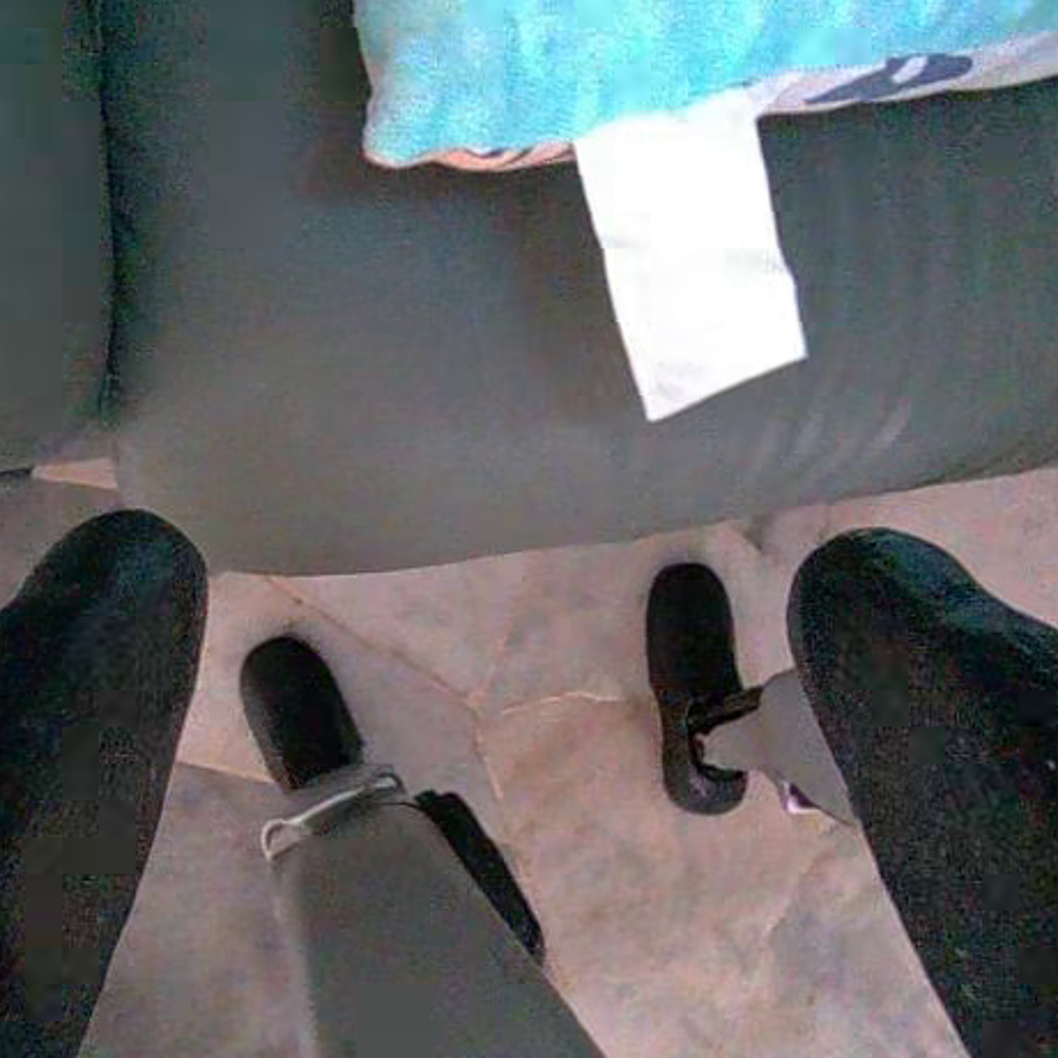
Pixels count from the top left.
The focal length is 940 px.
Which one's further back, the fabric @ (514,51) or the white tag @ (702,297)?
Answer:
The white tag.
